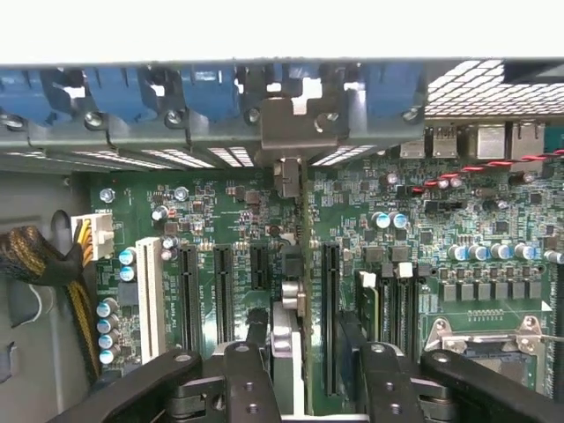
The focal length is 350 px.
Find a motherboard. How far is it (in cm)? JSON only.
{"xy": [445, 264], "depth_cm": 20.5}
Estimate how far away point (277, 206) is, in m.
0.200
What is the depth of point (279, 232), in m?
0.199
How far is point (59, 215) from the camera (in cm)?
18.0
